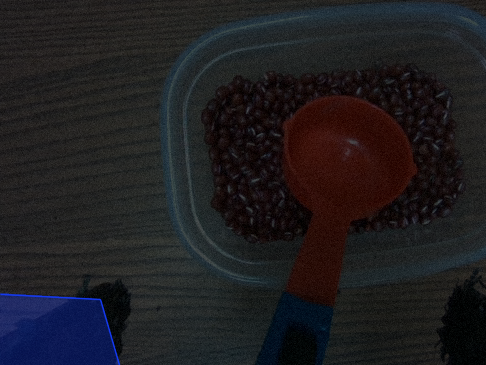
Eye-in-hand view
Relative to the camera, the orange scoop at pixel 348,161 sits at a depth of 17.6 centimeters.
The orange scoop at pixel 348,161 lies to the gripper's right.
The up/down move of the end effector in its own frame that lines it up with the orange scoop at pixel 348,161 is 0.7 centimeters up.
